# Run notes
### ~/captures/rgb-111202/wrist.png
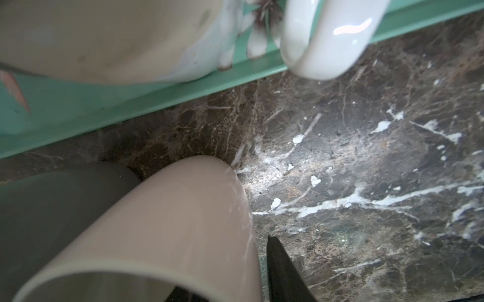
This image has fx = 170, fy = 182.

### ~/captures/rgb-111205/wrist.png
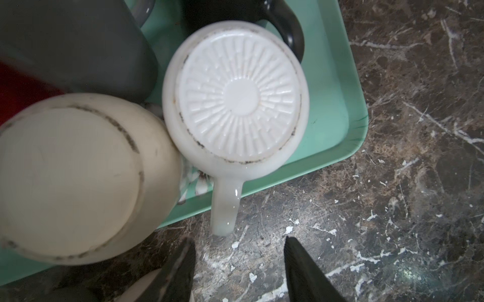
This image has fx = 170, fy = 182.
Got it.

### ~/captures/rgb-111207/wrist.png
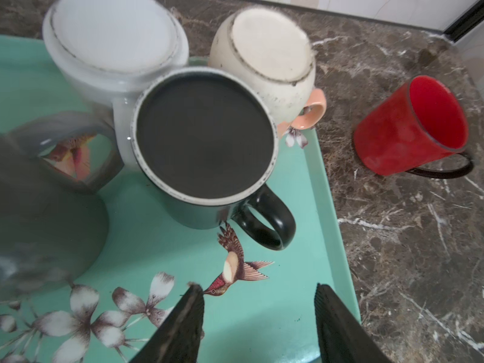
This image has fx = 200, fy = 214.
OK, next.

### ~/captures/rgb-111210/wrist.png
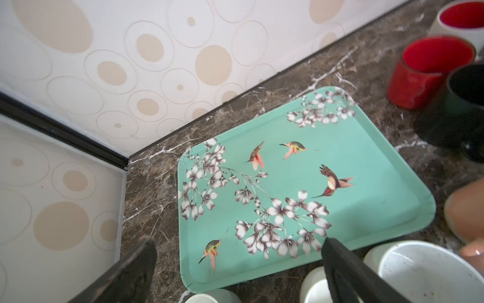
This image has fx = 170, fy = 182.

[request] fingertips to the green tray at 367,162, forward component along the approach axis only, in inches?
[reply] Approx. 8.2 in.
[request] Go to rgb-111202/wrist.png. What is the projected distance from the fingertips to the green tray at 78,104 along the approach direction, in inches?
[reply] About 2.7 in.
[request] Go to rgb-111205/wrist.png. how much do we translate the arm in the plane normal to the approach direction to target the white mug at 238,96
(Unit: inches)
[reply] Move the gripper 0.0 in to the right and 2.8 in up.
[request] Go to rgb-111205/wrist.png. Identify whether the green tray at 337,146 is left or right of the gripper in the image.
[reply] Right for the green tray at 337,146.
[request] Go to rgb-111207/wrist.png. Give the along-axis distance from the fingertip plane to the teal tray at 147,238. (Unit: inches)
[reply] Looks like 2.9 in.
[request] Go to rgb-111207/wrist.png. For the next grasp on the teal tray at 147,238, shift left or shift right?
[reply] Left, no doubt.
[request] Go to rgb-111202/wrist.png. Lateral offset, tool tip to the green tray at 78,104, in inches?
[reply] Just about 4.7 in to the left.
